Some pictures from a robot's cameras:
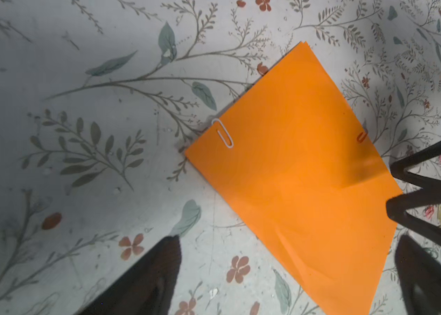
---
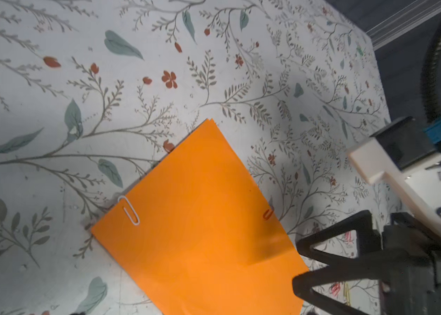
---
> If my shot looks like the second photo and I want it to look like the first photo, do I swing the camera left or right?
Left.
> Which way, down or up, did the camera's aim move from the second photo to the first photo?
Down.
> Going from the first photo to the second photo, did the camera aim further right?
Yes.
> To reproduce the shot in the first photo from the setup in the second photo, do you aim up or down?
Down.
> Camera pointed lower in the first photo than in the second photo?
Yes.
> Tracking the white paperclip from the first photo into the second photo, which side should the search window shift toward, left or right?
Left.
